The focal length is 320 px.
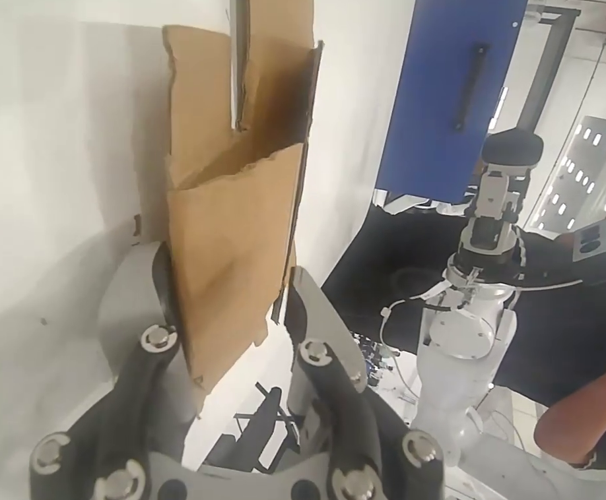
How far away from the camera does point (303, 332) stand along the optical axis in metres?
0.106

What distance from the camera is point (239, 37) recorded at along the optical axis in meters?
0.135

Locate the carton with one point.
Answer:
(235, 245)

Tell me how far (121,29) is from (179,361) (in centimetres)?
9.6

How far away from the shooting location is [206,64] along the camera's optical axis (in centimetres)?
10.9

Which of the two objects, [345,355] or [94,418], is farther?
[345,355]

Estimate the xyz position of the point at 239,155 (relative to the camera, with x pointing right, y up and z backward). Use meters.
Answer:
(-0.028, 0.042, -0.141)

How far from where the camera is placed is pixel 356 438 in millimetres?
68

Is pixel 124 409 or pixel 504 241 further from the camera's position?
pixel 504 241

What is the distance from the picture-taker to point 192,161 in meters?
0.114

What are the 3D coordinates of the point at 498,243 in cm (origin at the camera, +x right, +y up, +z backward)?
(20.5, 0.6, -37.0)

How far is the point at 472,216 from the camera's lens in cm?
37.2

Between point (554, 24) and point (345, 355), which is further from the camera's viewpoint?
point (554, 24)

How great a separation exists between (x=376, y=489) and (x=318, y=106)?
23.5cm

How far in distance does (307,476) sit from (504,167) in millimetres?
368

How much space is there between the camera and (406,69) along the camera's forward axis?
61.5 centimetres

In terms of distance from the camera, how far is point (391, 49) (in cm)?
41.2

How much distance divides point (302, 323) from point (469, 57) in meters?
0.644
